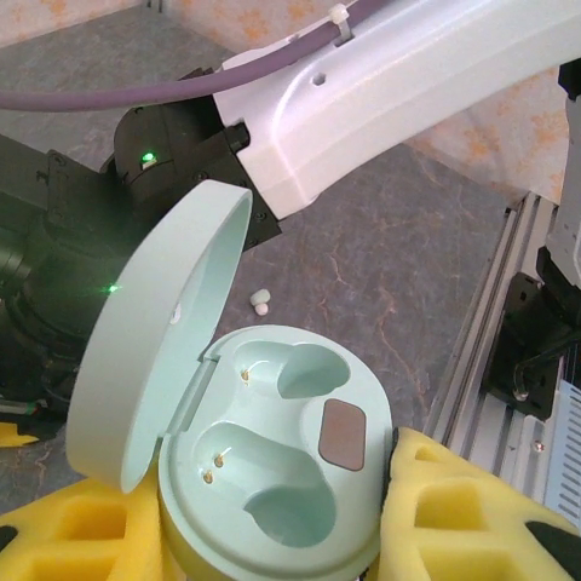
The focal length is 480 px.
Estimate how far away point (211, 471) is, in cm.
7.8
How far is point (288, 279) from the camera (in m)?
0.506
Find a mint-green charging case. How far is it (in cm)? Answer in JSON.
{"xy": [264, 424], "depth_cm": 8.5}
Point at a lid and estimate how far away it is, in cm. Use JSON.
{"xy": [156, 323], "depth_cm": 5.8}
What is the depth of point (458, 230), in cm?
63.3
